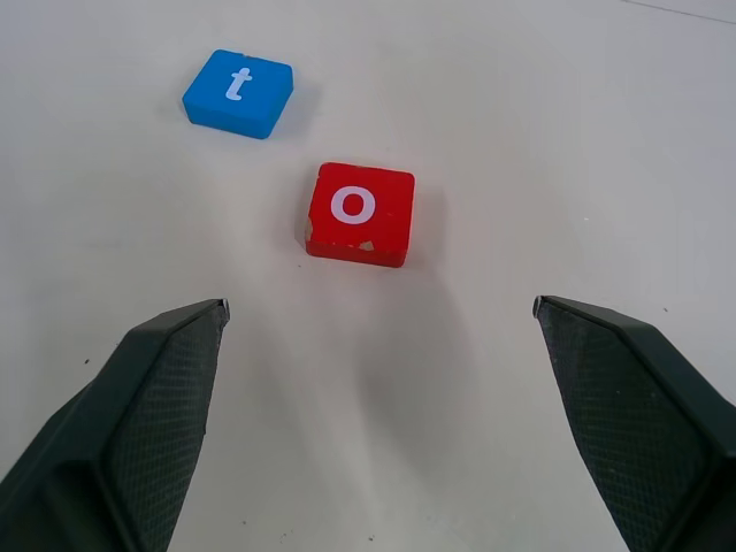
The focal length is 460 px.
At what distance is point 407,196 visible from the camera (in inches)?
5.58

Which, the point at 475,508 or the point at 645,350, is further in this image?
the point at 475,508

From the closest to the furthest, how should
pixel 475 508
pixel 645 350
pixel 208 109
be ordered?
pixel 645 350, pixel 475 508, pixel 208 109

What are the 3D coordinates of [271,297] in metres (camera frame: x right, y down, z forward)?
(-0.027, 0.006, 0.135)

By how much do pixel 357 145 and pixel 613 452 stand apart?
0.410 ft

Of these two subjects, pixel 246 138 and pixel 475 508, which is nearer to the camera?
pixel 475 508

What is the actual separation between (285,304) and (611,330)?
3.43 inches

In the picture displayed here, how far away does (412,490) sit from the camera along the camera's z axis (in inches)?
4.42

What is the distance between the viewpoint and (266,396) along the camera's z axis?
0.397 feet

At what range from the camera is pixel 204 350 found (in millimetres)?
89

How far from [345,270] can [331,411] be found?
0.042 meters

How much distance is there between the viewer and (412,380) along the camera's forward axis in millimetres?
125

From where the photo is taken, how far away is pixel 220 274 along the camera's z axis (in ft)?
0.453

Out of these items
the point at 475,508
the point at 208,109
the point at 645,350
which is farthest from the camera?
the point at 208,109

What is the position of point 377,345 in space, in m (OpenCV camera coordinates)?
(0.004, 0.020, 0.130)

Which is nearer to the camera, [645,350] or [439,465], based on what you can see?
[645,350]

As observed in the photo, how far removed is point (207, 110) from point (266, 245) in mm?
55

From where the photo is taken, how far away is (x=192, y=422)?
3.23 inches

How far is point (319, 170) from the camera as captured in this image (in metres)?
0.146

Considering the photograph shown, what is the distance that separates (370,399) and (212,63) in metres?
0.133

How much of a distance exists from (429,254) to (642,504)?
90 mm

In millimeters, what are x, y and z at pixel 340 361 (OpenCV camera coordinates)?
(-6, 24, 127)

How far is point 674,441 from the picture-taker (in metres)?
0.060
